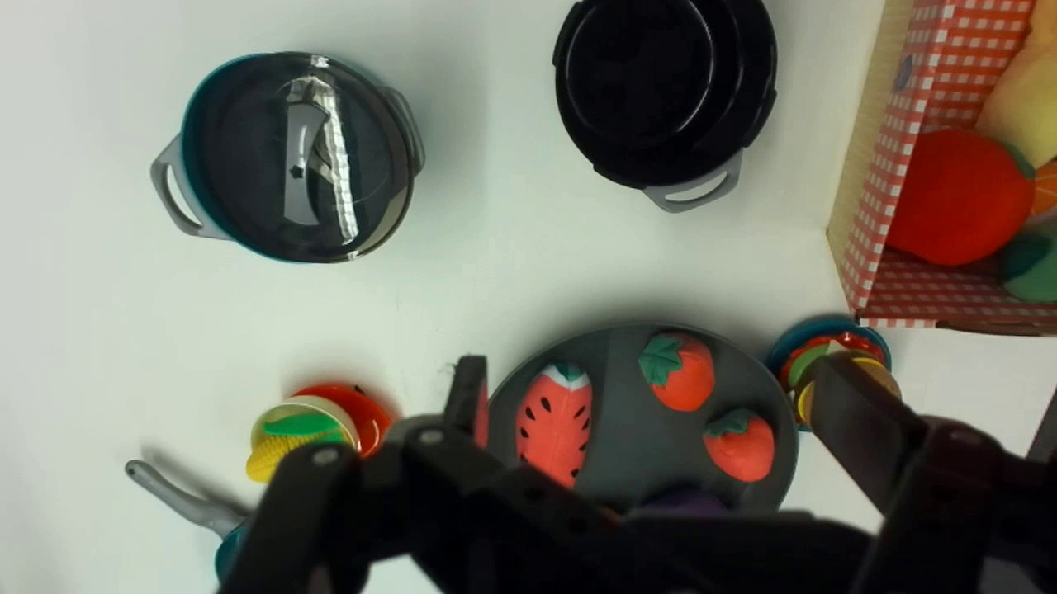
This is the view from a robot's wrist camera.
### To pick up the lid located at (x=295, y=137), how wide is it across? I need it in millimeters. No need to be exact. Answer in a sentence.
I'd put it at 122 mm.

